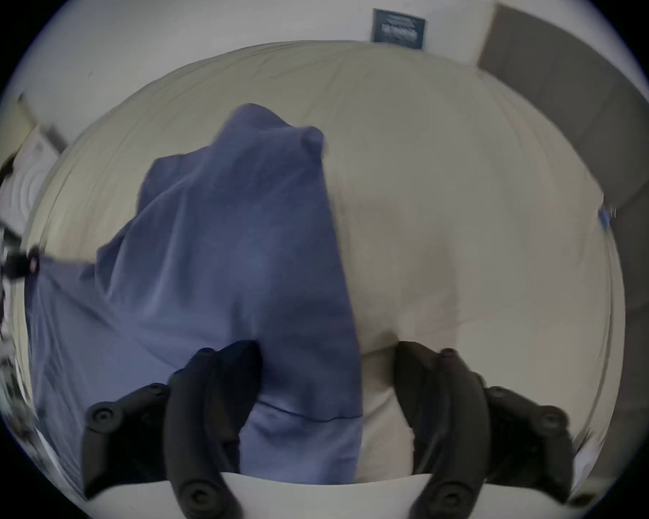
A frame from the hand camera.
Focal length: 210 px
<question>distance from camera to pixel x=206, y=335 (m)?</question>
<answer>0.11 metres</answer>
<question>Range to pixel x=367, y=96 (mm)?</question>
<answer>176 millimetres</answer>
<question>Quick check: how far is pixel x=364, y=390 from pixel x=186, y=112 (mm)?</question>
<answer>364 millimetres</answer>
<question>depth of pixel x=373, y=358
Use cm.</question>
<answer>10 centimetres</answer>
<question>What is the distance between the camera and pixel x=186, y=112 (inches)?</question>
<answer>8 inches</answer>
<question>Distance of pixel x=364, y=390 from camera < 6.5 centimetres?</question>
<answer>no</answer>
